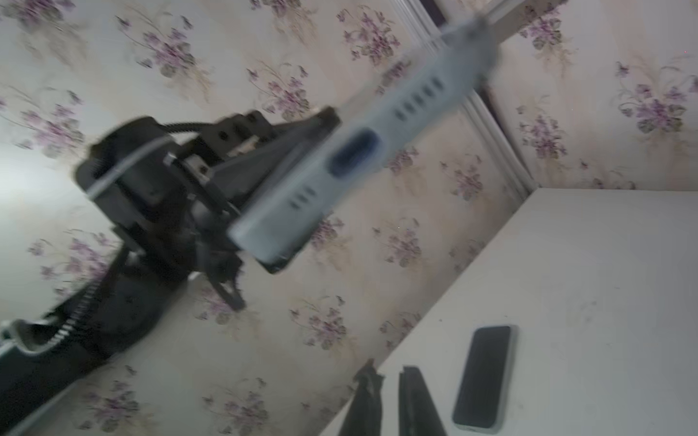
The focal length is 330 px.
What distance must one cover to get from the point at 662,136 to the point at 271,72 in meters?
0.692

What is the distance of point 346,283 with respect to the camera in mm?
723

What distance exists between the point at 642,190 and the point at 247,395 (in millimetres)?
826

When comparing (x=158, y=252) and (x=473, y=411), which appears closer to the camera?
(x=158, y=252)

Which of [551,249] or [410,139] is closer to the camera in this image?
[410,139]

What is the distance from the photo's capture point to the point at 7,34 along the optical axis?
561 millimetres

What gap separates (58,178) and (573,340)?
825 mm

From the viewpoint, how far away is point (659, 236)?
42.4cm

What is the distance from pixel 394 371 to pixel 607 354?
36.9cm

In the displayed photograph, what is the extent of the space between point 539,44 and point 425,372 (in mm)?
597

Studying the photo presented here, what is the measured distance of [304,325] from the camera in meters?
0.709

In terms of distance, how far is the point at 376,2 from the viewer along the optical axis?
67.8 centimetres

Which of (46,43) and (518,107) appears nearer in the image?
(46,43)

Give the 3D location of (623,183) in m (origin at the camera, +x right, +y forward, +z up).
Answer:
(0.513, 0.548, 0.060)

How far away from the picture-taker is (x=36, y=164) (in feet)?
1.925

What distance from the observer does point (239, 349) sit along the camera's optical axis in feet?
2.247

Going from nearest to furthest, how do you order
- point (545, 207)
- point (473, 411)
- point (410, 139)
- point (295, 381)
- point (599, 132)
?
point (410, 139) → point (473, 411) → point (599, 132) → point (545, 207) → point (295, 381)

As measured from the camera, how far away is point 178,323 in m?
0.655

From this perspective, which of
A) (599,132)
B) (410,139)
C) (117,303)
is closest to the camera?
(410,139)

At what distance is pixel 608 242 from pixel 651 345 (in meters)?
0.184

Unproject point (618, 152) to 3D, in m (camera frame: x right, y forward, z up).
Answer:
(0.487, 0.527, 0.110)

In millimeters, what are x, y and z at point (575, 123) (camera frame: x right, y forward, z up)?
(442, 575, 172)

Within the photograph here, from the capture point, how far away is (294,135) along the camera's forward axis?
189 mm
